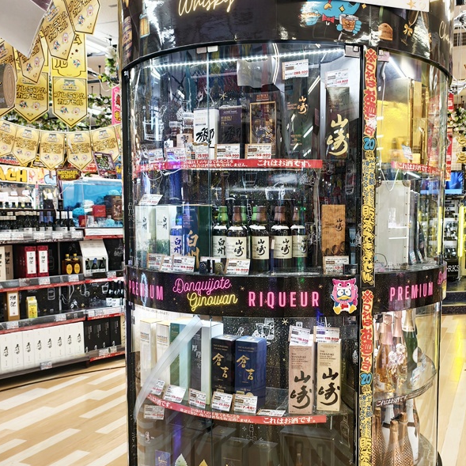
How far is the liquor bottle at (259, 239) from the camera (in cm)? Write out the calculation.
Edges: (257, 205), (261, 273)
Physical size ≈ 29.1 cm
Apparent size = sqrt((261 - 257)^2 + (273 - 205)^2) = 68 px
Focal length ≈ 540 px
Distance from the camera = focal length * physical size / apparent size = 540 * 29.1 / 68 = 231.1 cm
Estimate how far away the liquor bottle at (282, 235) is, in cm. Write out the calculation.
Edges: (280, 205), (282, 272)
Physical size ≈ 27.4 cm
Apparent size = sqrt((282 - 280)^2 + (272 - 205)^2) = 67 px
Distance from the camera = focal length * physical size / apparent size = 540 * 27.4 / 67 = 220.8 cm
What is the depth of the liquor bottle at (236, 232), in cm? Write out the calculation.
Edges: (235, 205), (237, 260)
Physical size ≈ 22.1 cm
Apparent size = sqrt((237 - 235)^2 + (260 - 205)^2) = 55 px
Distance from the camera = focal length * physical size / apparent size = 540 * 22.1 / 55 = 217.0 cm
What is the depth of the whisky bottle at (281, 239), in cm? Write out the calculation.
Edges: (280, 205), (282, 272)
Physical size ≈ 27.2 cm
Apparent size = sqrt((282 - 280)^2 + (272 - 205)^2) = 67 px
Distance from the camera = focal length * physical size / apparent size = 540 * 27.2 / 67 = 219.2 cm
